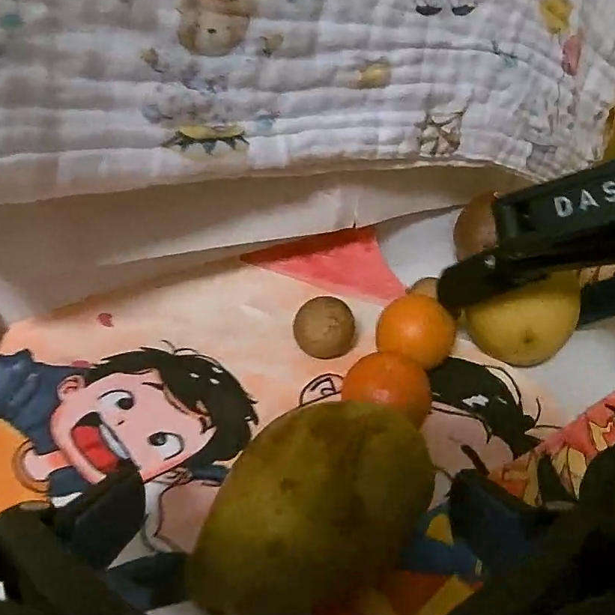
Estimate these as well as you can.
Does the small brown round fruit near (323, 326) fail to be farther from the camera than the green-brown pear? Format: JSON

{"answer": "no"}

Someone ordered these by distance from the lens, farthest first: the small brown round fruit near (323, 326), then the green-brown pear. Is that correct or wrong? Format: JSON

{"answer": "correct"}

To push the yellow fruit near (520, 328) away from the green-brown pear, which side of the yellow fruit near (520, 328) does my hand go on, left or right, from the camera's view? Format: JSON

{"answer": "left"}

If a pointer landed on the yellow fruit near (520, 328) when it was meant for the green-brown pear, which direction would correct it, left or right? Format: JSON

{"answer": "left"}

Suppose the picture is drawn on a screen starting at its bottom row. Which shows up first, the yellow fruit near (520, 328) or the green-brown pear? Format: JSON

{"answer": "the green-brown pear"}

